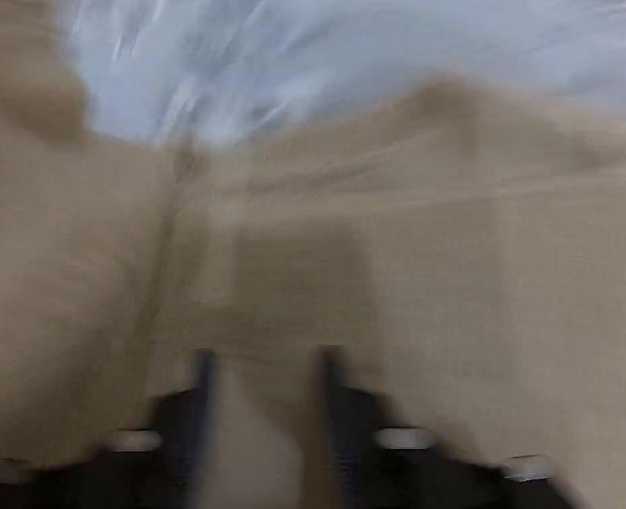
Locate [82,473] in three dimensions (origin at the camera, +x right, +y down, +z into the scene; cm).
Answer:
(-4.4, 4.4, 6.4)

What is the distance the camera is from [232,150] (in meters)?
0.22

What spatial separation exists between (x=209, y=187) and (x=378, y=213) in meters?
0.10

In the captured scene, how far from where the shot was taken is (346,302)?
16.3cm

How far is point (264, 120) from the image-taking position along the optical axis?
0.21 metres

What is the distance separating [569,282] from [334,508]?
117 mm

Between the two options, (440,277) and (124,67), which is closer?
(440,277)

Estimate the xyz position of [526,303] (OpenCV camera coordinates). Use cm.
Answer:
(7.5, 1.7, 13.1)

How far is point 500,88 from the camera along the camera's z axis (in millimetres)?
152

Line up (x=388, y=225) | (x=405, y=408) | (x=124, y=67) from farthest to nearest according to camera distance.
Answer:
(x=124, y=67), (x=388, y=225), (x=405, y=408)

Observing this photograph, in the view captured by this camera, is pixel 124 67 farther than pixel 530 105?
Yes

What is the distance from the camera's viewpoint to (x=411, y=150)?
165 millimetres

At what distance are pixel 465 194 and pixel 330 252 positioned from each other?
0.06 metres

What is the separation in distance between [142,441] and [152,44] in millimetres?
315

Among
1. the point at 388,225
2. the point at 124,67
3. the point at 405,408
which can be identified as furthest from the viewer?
the point at 124,67

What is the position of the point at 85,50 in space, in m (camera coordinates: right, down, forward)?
(-0.240, -0.225, 0.360)

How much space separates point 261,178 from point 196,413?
0.439ft

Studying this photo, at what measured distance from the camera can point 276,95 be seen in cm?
21.0

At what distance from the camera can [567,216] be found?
13.2cm

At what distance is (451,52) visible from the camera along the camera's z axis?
17.0cm

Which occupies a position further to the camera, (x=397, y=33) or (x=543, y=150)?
(x=397, y=33)

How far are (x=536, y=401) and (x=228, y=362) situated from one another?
0.12m

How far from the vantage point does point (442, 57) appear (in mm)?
171
